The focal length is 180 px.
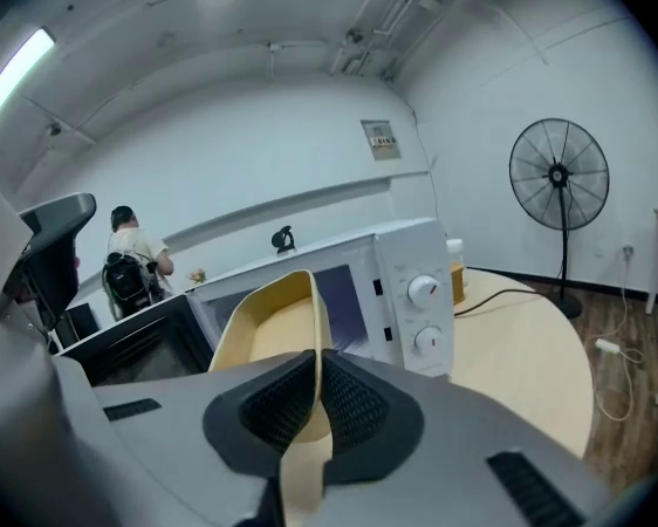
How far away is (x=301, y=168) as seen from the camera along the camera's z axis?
1638 mm

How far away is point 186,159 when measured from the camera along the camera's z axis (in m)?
1.271

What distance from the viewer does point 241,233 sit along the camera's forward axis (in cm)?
165.0

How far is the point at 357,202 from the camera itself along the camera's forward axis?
6.540 feet

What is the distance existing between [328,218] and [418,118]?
1988mm

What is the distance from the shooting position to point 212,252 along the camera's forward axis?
1.575m

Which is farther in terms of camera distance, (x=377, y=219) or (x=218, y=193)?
(x=377, y=219)

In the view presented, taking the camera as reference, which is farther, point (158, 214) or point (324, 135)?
point (324, 135)

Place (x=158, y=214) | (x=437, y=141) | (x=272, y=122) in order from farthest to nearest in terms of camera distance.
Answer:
(x=437, y=141), (x=272, y=122), (x=158, y=214)

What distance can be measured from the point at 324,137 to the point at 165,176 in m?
1.690

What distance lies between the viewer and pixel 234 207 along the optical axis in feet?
4.886

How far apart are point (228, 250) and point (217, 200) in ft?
1.625

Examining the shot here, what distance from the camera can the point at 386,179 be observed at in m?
2.081

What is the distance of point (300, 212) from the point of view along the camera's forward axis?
180.6cm

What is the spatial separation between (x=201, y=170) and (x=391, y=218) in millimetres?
2190

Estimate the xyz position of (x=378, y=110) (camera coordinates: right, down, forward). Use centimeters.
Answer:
(66.7, -198.6, 183.7)

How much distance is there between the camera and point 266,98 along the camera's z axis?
4.655ft

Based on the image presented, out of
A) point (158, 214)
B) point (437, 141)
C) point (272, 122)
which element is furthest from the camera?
point (437, 141)

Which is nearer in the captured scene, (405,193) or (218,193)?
(218,193)

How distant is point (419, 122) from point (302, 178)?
1.926 m

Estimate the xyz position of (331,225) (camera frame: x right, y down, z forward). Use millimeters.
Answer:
(34, -421, 1929)

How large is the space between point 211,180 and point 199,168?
0.190 metres

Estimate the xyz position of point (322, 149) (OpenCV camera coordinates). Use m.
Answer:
(-0.061, -1.213, 1.682)
